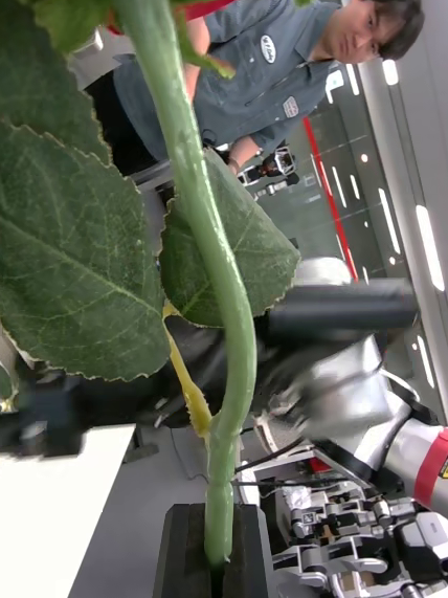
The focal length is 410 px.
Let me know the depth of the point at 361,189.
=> approx. 15.0 feet
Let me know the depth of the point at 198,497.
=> approx. 8.6 feet
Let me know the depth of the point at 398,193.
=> approx. 14.8 feet
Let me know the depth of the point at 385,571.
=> approx. 7.9 feet
